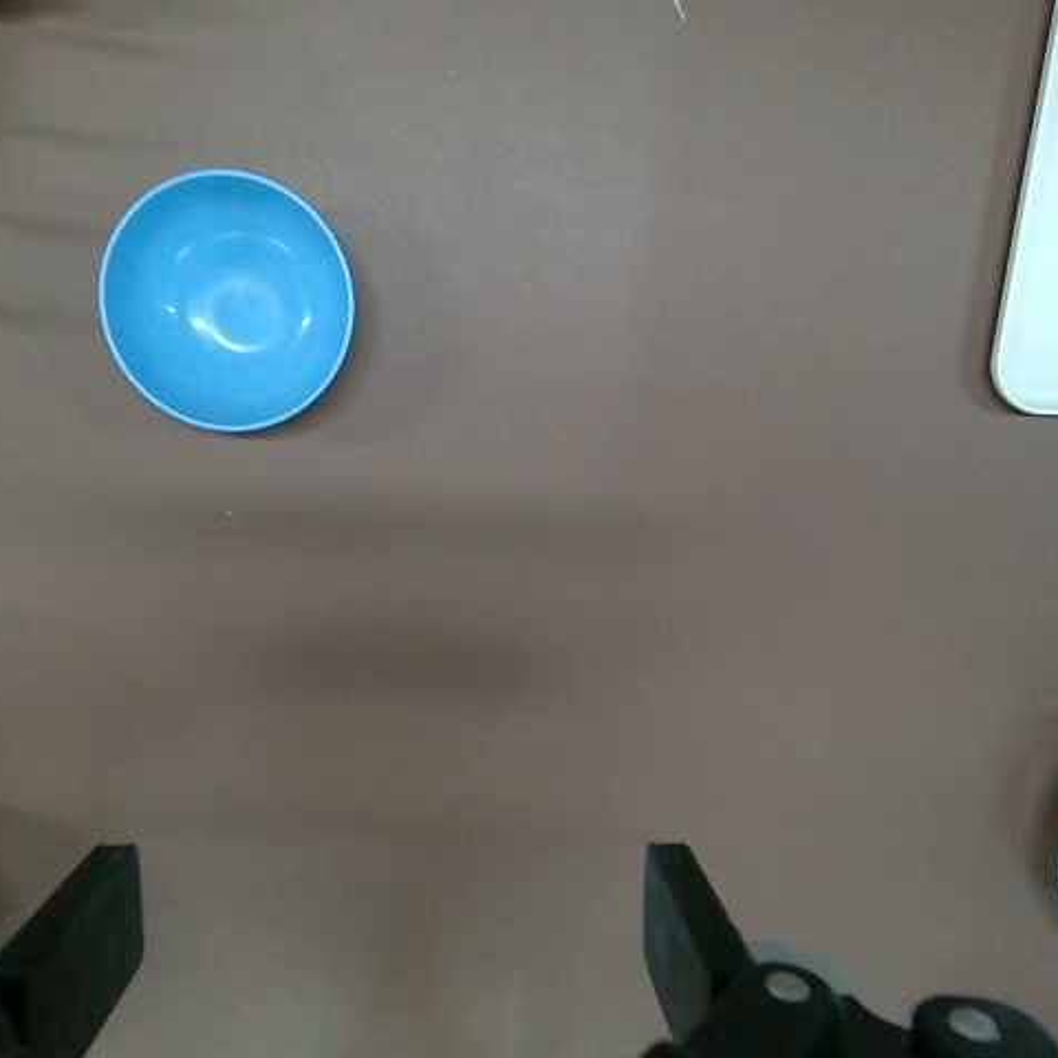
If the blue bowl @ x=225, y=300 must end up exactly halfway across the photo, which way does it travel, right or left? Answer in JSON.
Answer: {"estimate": "right"}
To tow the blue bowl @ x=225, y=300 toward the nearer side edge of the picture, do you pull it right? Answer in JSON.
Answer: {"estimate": "no"}
